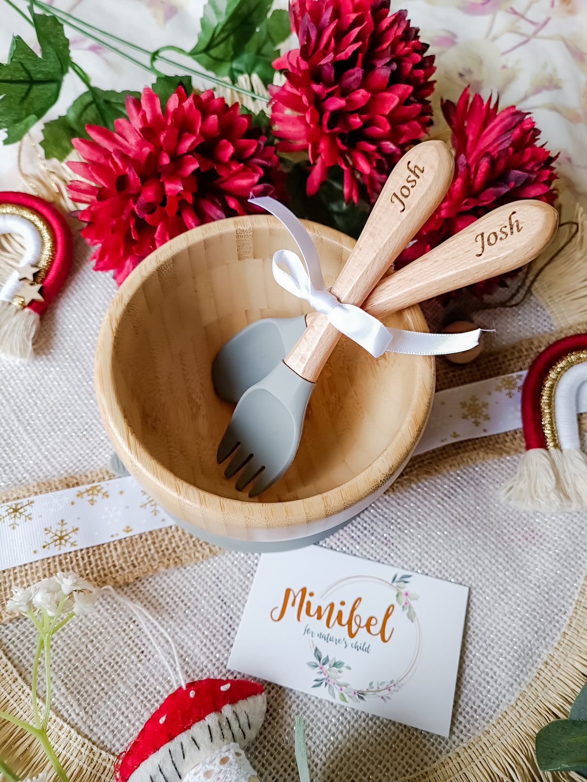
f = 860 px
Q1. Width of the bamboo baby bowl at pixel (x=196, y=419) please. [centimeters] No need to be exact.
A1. 12 centimeters.

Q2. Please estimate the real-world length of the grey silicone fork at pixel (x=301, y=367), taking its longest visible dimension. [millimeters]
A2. 139 millimeters.

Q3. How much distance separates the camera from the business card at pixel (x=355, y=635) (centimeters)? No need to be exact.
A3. 31 centimeters.

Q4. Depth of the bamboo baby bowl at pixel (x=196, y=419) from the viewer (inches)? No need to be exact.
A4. 13 inches.

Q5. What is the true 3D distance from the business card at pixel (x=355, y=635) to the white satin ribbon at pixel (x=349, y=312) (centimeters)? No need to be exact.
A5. 12 centimeters.

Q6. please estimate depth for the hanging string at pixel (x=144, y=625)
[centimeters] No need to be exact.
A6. 31 centimeters.

